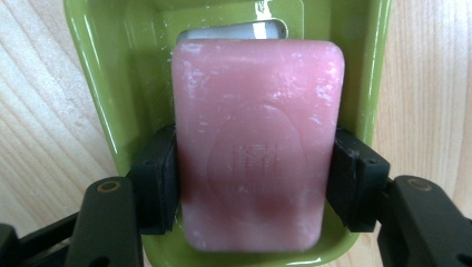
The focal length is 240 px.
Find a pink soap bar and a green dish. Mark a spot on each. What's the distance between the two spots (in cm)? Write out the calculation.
Pink soap bar: at (257, 86), depth ~ 6.7 cm
Green dish: at (125, 30), depth ~ 8.1 cm
Gap in the image plane ~ 4.8 cm
Depth gap = 8.1 - 6.7 = 1.4 cm
Total distance = sqrt(gap in the image plane**2 + depth gap**2) = sqrt(4.8**2 + 1.4**2) = 5.0 cm
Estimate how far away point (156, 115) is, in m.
0.09
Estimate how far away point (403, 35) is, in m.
0.11
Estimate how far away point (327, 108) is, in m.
0.07
